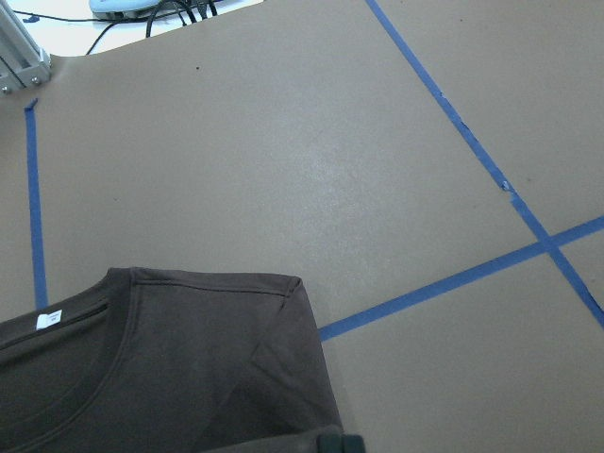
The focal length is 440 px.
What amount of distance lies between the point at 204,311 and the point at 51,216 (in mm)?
181

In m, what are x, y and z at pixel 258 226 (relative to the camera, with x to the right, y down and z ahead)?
(-0.039, 0.002, 0.376)

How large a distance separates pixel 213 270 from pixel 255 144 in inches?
5.23

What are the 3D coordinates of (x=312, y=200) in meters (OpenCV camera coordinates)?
(0.008, -0.022, 0.384)

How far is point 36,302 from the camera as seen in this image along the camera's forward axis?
359 mm

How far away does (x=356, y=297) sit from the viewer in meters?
0.337

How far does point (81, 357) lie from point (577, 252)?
15.34 inches

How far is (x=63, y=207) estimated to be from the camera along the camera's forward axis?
1.325 ft

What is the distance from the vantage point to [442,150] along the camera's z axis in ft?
1.303

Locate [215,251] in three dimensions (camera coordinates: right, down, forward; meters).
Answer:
(-0.074, 0.022, 0.368)

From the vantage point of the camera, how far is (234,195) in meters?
0.394

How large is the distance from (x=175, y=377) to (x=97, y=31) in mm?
612

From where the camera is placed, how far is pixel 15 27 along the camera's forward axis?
0.432 m

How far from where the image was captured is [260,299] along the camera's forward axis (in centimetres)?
34.2

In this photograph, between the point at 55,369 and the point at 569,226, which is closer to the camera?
the point at 55,369

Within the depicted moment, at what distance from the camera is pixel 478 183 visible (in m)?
0.377

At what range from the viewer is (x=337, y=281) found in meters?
0.345

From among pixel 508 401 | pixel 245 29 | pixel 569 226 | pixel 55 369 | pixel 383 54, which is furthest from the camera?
pixel 245 29

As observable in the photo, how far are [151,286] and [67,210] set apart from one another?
12.2cm

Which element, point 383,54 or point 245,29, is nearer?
point 383,54

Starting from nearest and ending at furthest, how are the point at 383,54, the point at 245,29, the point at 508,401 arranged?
the point at 508,401
the point at 383,54
the point at 245,29

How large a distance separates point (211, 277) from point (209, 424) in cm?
11.0

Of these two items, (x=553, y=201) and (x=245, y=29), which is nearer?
(x=553, y=201)
